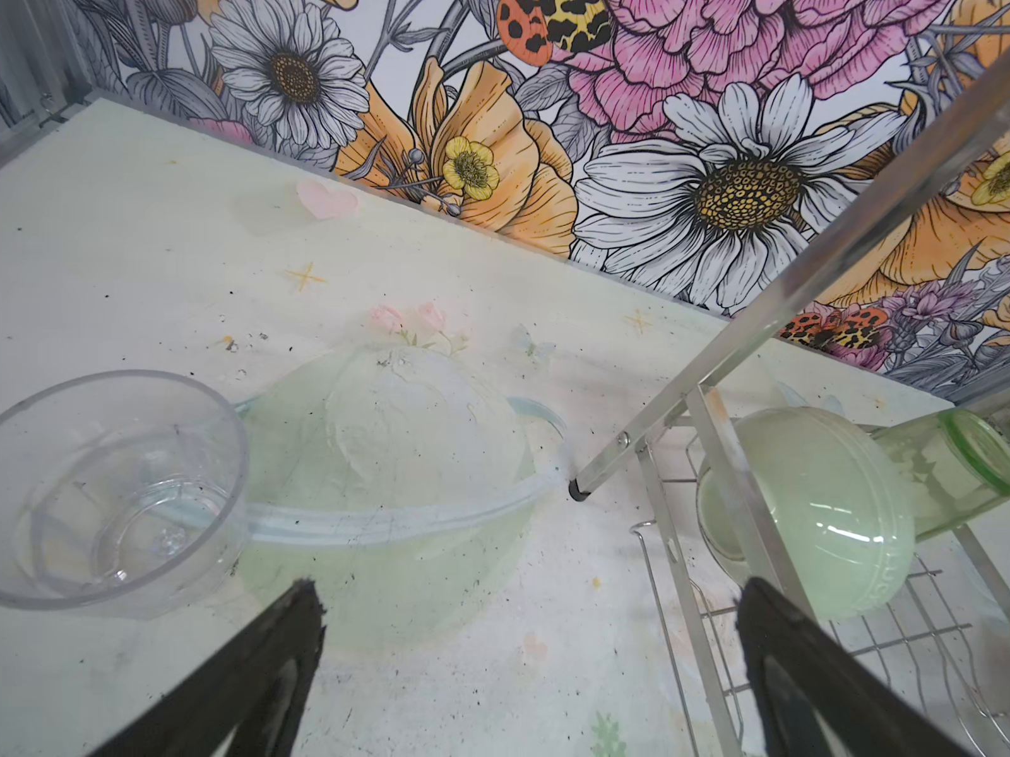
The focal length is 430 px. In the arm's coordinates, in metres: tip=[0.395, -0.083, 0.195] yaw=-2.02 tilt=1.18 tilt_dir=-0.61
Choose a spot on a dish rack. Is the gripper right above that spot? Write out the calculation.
Dish rack: pixel (839, 248)
Spot straight below the gripper: (402, 686)
Error right in the image ≈ 0.115 m
Error up in the image ≈ 0.119 m
Image right, in the arm's axes = (cos(yaw), sin(yaw)) = (cos(-2.02), sin(-2.02)) = (-0.434, -0.901)
Image up, in the arm's axes = (-sin(yaw), cos(yaw)) = (0.901, -0.434)
Move = error right × image right + error up × image up = 0.115 × (-0.434, -0.901) + 0.119 × (0.901, -0.434) = (0.057, -0.155) m
New position = tip + move = (0.395, -0.083) + (0.057, -0.155) = (0.452, -0.238) m
Distance to move = √(0.057² + (-0.155)²) = 0.165 m
Lined up (within 0.02 m)? 0.165 ≥ 0.02, so no
